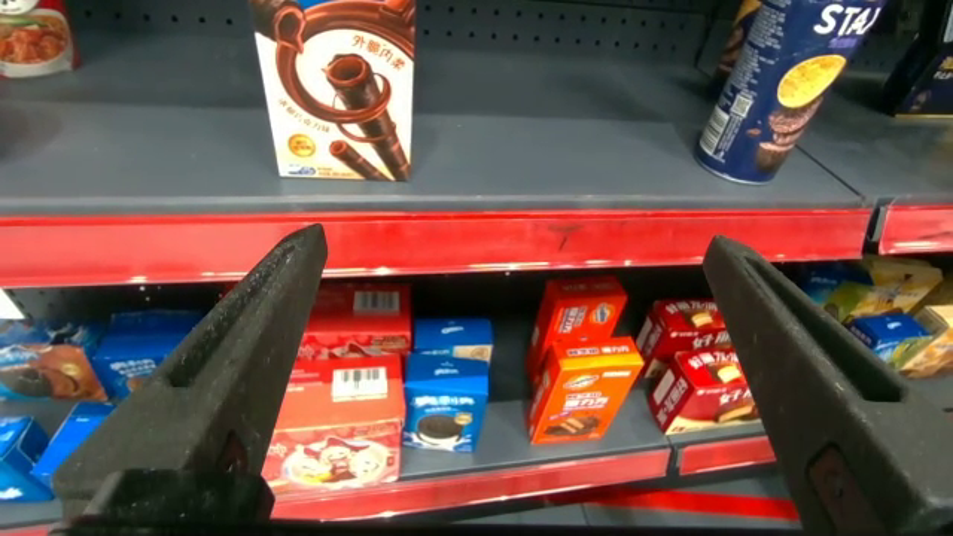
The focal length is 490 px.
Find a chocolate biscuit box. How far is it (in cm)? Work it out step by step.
Pixel: (335, 43)
Edges: (265, 90), (411, 90)
Span in the image = 411 - 265 = 146 px
Real span: about 8.4 cm
Depth = focal length * real span / span in the image = 490 * 8.4 / 146 = 28.2 cm
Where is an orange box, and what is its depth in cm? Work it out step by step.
Pixel: (590, 371)
Edges: (535, 393), (630, 387)
Span in the image = sqrt((630 - 535)^2 + (393 - 387)^2) = 95 px
Real span: about 11.6 cm
Depth = focal length * real span / span in the image = 490 * 11.6 / 95 = 59.8 cm
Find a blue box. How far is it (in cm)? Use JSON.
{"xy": [448, 380], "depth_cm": 55.6}
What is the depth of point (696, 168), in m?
0.394
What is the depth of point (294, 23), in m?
0.254
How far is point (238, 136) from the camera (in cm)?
34.3
